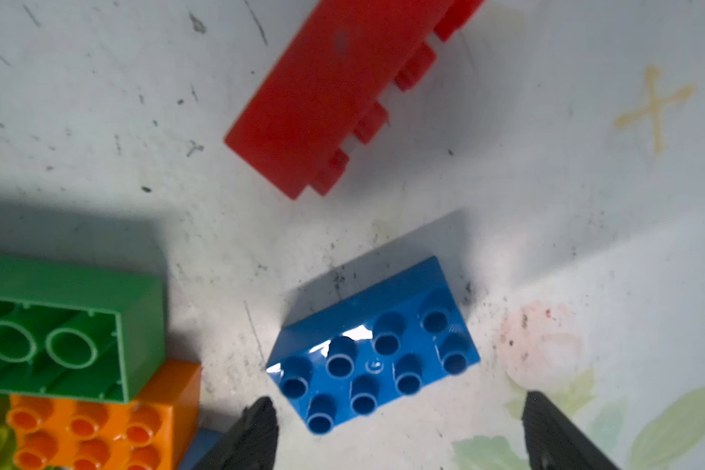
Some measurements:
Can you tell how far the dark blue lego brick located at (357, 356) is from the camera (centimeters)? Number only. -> 10.5
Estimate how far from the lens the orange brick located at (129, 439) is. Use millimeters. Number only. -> 102
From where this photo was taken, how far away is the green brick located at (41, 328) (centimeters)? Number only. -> 9.3
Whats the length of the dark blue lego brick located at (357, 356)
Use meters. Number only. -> 0.062
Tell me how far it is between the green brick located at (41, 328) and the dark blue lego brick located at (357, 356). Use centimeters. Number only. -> 9.2
